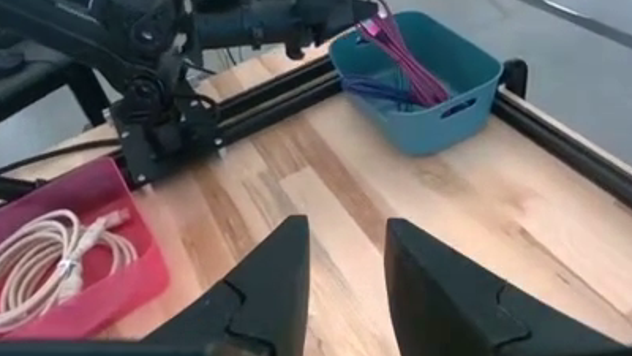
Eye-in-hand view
<question>How much is the distance from the surface at (x=558, y=331) to the surface at (x=22, y=124), in m?</question>
<answer>2.300</answer>
<question>Would the surface at (x=615, y=114) be farther from the viewpoint than the surface at (x=500, y=189)?</question>
<answer>Yes.</answer>
<question>Work out how far the surface at (x=22, y=124) is from the camera's viewpoint. Measure in m.</question>
<answer>2.010</answer>
